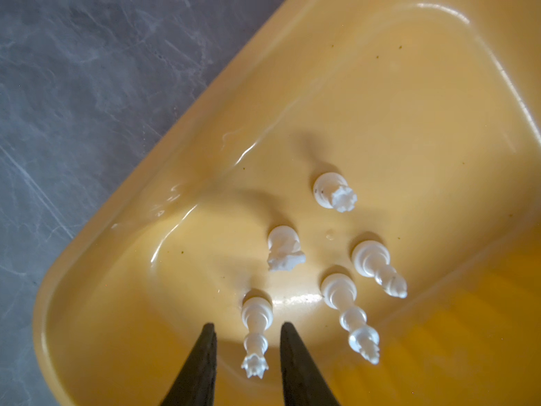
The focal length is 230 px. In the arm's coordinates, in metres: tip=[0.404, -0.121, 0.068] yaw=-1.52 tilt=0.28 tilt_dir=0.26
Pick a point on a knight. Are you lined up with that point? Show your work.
Knight: at (284, 252)
Where the gripper would land: (251, 276)
Offset right in the picture ≈ 0.017 m
Offset up in the picture ≈ 0.023 m
Picture right, in the arm's axes = (cos(yaw), sin(yaw)) = (cos(-1.52), sin(-1.52)) = (0.051, -0.999)
Picture up, in the arm's axes = (-sin(yaw), cos(yaw)) = (0.999, 0.051)
Move = offset right × picture right + offset up × picture up = 0.017 × (0.051, -0.999) + 0.023 × (0.999, 0.051) = (0.024, -0.016) m
Target = tip + move = (0.404, -0.121) + (0.024, -0.016) = (0.428, -0.137) m
Length of the move = √(0.024² + (-0.016)²) = 0.029 m
Lined up (within 0.02 m)? 0.029 ≥ 0.02, so no
